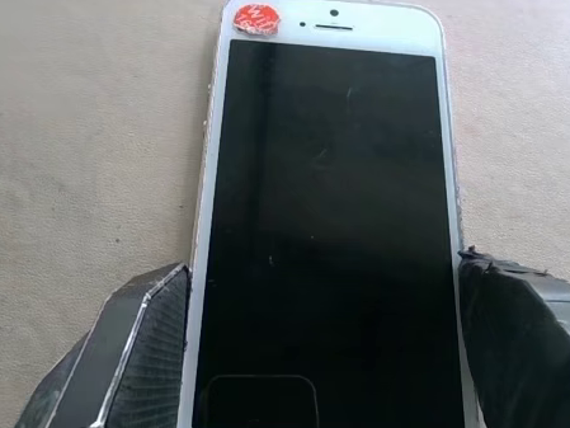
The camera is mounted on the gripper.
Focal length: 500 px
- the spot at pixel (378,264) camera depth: 0.102 m
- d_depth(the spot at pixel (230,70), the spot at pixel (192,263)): 0.022 m
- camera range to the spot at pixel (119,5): 0.141 m
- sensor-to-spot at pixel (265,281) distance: 0.098 m
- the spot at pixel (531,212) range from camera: 0.122 m
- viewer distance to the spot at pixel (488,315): 0.088 m
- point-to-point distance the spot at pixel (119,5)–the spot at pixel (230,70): 0.045 m
